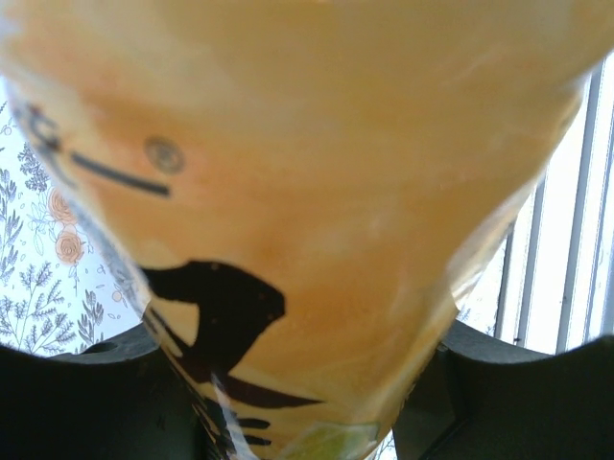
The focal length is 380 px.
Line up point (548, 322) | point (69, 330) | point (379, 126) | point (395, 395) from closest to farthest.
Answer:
point (379, 126)
point (395, 395)
point (548, 322)
point (69, 330)

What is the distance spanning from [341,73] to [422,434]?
0.075 meters

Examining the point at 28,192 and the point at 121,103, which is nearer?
the point at 121,103

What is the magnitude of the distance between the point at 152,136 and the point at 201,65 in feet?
0.041

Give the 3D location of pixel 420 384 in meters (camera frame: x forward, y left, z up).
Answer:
(0.079, -0.025, -0.033)

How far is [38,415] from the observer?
4.2cm

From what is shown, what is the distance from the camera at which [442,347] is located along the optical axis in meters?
0.073

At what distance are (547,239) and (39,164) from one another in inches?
17.42

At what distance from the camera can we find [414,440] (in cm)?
8.6

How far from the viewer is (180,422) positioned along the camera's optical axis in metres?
0.080

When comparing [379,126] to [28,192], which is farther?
[28,192]

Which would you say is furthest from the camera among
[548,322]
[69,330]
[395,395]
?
[69,330]

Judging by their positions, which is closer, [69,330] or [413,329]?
[413,329]

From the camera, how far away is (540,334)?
0.952ft

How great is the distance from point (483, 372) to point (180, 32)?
0.217 ft

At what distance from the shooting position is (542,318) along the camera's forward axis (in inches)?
11.40

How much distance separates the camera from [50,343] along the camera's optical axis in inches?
13.61

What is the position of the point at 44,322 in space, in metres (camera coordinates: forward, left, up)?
(0.346, 0.241, -0.086)

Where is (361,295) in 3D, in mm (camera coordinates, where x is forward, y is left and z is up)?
(58, -9, -10)

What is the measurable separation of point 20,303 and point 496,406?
41.9 centimetres

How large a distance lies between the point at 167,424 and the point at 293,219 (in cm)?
5.2

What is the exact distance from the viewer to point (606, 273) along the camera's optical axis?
28.3 centimetres

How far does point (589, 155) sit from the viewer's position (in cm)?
28.3
